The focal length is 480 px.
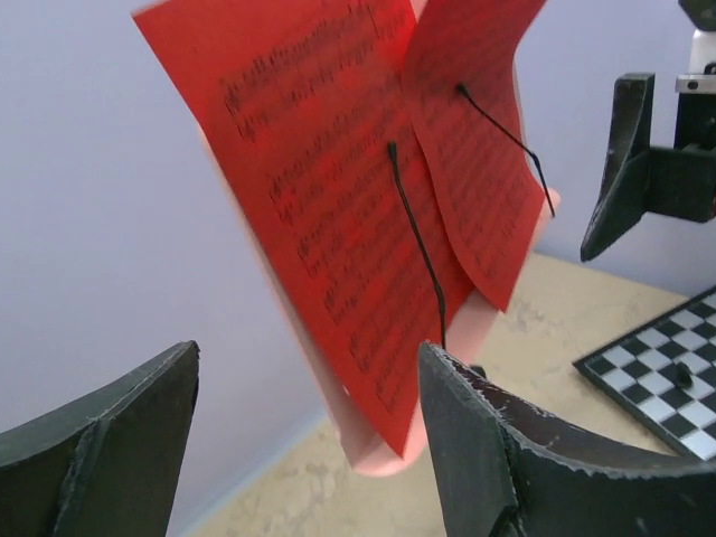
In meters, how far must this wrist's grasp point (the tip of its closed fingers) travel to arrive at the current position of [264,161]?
0.124

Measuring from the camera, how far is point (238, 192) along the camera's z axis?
0.226m

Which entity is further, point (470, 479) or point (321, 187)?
point (321, 187)

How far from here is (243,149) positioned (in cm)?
22.5

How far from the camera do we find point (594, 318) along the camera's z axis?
0.948 metres

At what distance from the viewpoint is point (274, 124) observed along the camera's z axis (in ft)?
0.787

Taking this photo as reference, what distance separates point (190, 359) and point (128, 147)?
0.561 metres

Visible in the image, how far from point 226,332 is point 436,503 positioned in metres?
0.425

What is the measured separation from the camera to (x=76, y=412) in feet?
0.289

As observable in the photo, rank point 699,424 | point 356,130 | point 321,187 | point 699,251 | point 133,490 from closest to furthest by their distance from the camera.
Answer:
point 133,490 → point 321,187 → point 356,130 → point 699,424 → point 699,251

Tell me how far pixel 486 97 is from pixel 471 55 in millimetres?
61

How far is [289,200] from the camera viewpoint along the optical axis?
0.833 feet

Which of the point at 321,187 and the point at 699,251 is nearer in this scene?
the point at 321,187

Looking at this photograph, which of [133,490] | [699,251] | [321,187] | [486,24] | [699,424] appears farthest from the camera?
[699,251]

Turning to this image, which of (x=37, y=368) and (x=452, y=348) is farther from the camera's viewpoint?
(x=37, y=368)

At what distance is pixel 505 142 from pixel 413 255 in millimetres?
194

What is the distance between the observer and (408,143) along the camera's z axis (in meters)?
0.343

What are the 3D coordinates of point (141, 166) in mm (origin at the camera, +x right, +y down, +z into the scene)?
(-287, -136, 622)

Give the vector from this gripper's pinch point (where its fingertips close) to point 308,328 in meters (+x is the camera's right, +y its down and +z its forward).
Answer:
(-0.013, 0.009, 0.126)

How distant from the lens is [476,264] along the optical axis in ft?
1.376

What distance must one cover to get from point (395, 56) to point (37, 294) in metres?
0.545

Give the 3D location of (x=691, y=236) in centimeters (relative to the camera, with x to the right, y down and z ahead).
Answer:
(59.5, -5.7, 88.4)

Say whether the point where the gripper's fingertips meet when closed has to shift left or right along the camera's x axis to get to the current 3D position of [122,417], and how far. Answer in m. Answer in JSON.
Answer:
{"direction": "left", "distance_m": 0.029}

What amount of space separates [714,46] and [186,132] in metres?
0.568

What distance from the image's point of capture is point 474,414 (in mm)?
93

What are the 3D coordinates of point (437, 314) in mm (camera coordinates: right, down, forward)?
(63, 37, 387)

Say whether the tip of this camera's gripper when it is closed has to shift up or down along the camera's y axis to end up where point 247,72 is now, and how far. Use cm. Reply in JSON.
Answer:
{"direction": "up", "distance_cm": 11.8}
